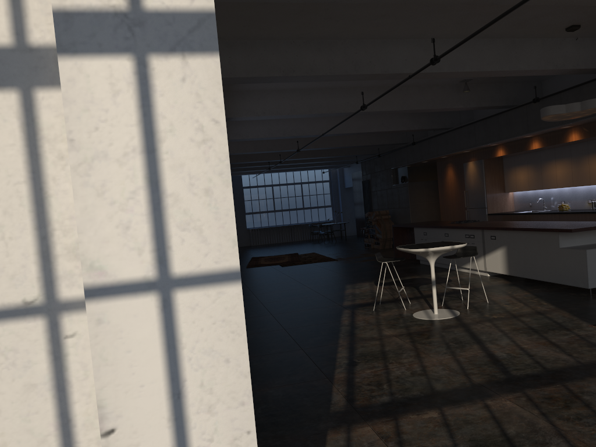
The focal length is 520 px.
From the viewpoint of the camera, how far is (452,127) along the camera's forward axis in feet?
47.0

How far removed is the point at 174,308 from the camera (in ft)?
4.55

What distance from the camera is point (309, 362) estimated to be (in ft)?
17.4

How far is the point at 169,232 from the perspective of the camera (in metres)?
1.38

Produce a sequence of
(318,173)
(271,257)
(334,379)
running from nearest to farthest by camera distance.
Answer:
(334,379) < (271,257) < (318,173)

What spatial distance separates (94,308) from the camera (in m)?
1.34

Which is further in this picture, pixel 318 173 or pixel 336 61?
pixel 318 173

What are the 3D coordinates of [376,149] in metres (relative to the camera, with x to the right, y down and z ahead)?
(2.18, -3.26, 19.80)

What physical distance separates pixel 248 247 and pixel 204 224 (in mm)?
24010

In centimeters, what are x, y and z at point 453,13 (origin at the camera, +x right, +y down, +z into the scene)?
(175, -292, 680)

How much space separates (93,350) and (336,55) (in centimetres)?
680

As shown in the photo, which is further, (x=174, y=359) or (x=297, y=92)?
(x=297, y=92)

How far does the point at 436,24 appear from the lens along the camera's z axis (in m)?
7.15

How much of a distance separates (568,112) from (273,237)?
770 inches

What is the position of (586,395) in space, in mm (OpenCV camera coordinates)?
(1994, 1202, 3855)

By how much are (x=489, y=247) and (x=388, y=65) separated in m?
3.95

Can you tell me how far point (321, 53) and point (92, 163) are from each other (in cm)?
654

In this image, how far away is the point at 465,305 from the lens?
24.1 ft

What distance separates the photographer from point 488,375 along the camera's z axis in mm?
4470

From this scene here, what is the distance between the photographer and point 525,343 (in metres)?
5.31

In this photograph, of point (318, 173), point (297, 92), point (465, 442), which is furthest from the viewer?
point (318, 173)

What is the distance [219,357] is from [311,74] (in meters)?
6.48

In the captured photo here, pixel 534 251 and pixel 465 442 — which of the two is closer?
pixel 465 442
